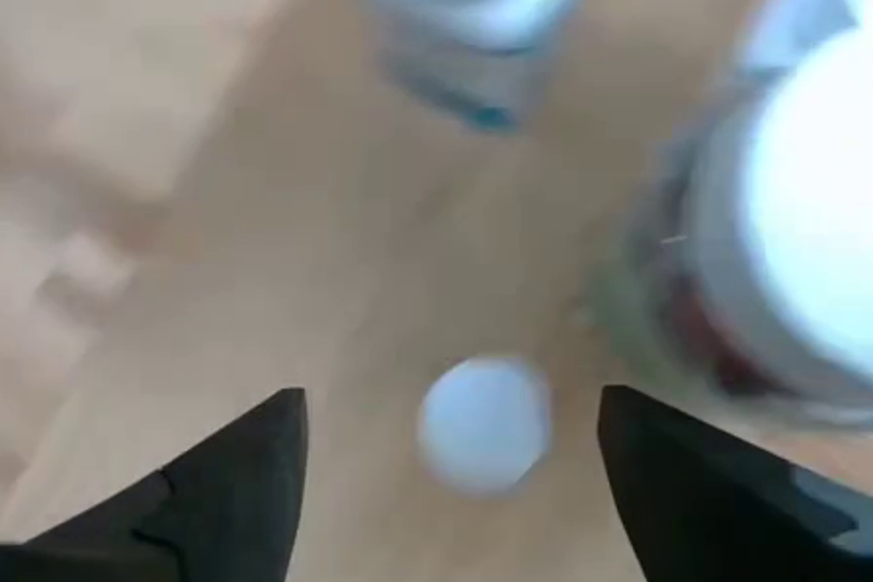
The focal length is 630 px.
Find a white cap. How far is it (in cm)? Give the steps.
Location: (852, 206)
Endpoints: (851, 32), (851, 397)
Size in the image = 397 - 32 = 365 px
Physical size ≈ 4.5 cm
Depth = focal length × physical size / size in the image = 630 × 4.5 / 365 = 7.8 cm
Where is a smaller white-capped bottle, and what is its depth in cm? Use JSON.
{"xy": [475, 6], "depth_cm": 13.3}
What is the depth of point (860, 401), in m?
0.081
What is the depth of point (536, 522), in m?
0.184
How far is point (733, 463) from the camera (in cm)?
7.5
